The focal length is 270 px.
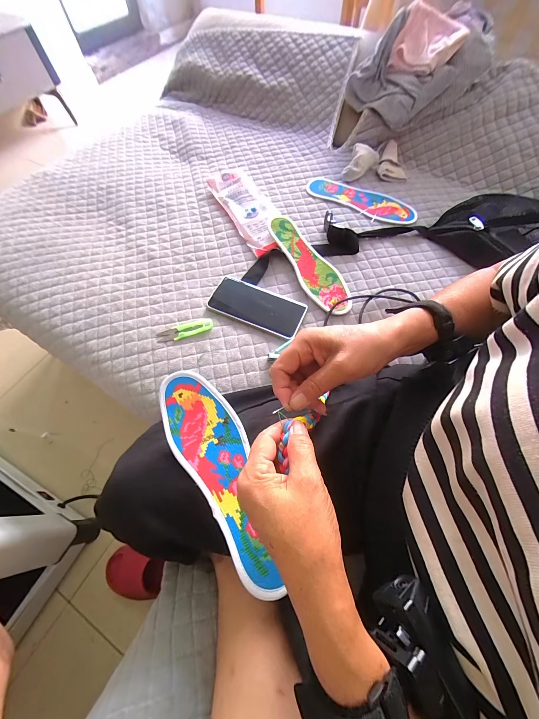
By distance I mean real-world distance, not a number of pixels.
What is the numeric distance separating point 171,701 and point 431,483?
0.337 meters

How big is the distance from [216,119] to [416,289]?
0.737 m

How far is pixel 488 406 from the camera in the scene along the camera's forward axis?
0.178 m

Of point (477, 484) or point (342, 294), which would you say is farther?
point (342, 294)

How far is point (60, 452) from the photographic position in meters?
0.809

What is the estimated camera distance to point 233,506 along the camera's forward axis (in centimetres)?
28.2

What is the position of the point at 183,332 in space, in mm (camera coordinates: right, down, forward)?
(-142, -45, 442)

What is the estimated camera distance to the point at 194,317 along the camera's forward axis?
1.514 ft

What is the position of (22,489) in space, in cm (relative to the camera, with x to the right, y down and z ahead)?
(-61.3, 32.2, 66.8)

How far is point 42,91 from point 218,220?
189.0 cm

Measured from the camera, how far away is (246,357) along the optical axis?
431mm

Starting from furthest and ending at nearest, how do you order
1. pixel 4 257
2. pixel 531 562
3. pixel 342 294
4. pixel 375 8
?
pixel 375 8 → pixel 4 257 → pixel 342 294 → pixel 531 562

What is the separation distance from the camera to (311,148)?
687mm

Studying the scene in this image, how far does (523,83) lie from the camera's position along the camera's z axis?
596 mm

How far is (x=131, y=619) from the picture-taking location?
615 millimetres

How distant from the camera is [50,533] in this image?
54.1 cm

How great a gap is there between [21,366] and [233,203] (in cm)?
91.1

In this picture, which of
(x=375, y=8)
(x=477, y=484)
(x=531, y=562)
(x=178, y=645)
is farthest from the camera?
(x=375, y=8)

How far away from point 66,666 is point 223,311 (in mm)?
846

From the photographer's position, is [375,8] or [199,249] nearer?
[199,249]

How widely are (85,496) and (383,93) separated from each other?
125.4cm

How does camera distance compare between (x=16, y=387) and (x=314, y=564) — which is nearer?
(x=314, y=564)

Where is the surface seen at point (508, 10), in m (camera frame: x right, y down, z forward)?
(0.589, -0.861, 0.664)
